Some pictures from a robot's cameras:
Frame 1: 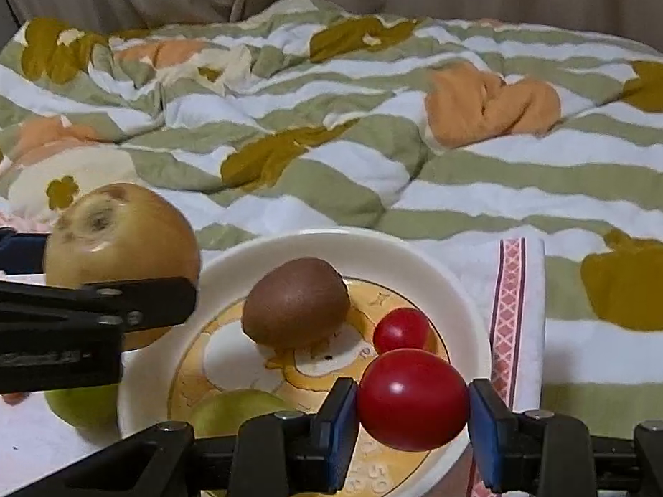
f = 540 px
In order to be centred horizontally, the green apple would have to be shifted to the right.
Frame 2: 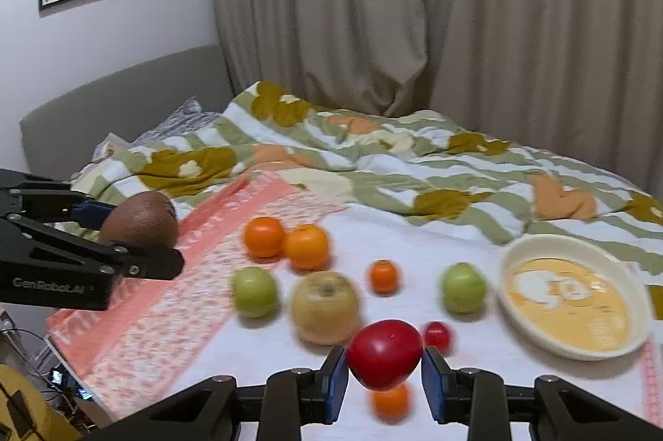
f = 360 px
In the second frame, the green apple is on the right.
